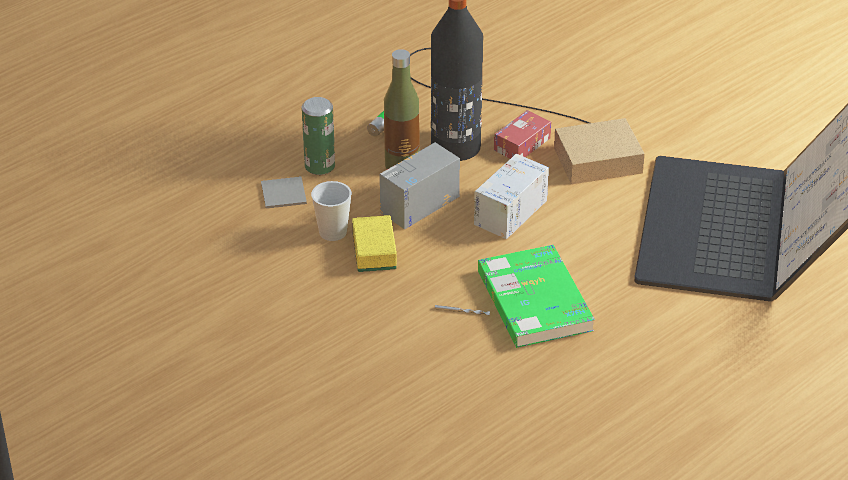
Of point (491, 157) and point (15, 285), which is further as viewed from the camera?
point (491, 157)

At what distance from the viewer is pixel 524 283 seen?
3.10 meters

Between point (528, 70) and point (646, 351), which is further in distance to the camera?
point (528, 70)

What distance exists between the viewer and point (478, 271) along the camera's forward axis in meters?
3.15

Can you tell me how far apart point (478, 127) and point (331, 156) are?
26.0 cm

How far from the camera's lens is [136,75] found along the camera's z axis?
11.722ft

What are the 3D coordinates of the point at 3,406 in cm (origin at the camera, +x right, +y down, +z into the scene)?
(-63.3, 25.1, 292.1)

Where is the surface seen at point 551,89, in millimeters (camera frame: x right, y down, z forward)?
(232, -274, 3538)

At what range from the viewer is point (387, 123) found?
10.796 feet

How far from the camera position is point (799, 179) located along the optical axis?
127.81 inches

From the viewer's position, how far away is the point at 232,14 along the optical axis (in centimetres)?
372.6

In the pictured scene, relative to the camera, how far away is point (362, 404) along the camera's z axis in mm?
2923

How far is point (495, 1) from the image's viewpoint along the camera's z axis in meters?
3.76

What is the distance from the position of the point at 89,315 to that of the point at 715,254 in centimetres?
101.4

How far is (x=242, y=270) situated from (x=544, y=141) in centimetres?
61.0

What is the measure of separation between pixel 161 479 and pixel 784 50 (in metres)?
1.51

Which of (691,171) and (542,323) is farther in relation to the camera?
(691,171)
